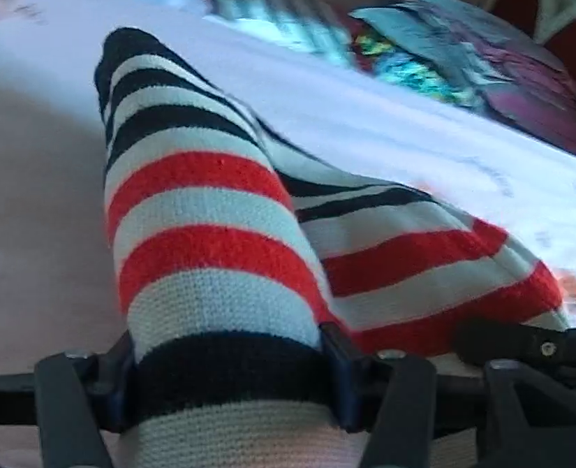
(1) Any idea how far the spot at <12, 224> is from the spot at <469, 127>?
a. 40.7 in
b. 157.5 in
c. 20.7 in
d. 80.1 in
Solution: c
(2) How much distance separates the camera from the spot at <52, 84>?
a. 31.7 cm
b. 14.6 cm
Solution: a
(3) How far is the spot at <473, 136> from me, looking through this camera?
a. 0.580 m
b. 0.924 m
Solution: a
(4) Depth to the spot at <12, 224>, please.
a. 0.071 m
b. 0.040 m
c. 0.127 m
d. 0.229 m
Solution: d
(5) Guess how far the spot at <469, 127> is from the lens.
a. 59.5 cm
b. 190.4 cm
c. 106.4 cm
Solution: a
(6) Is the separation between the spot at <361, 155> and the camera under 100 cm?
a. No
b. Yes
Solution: b
